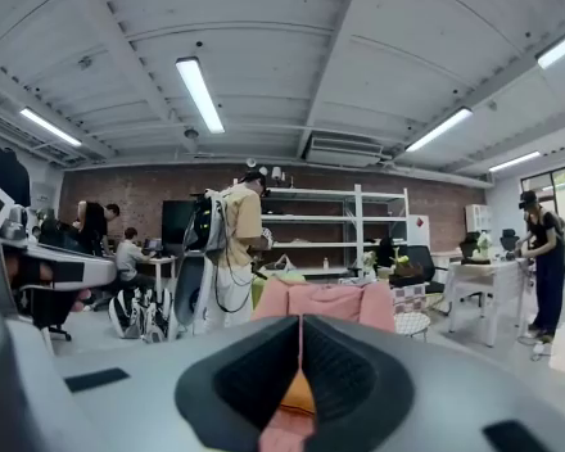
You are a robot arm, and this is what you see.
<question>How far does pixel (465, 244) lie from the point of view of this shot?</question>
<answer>The depth is 100.9 in.</answer>
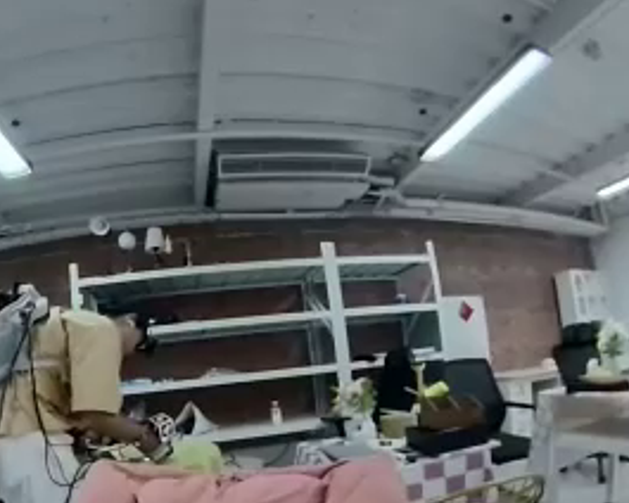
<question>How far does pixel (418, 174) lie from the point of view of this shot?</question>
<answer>The depth is 156.2 in.</answer>
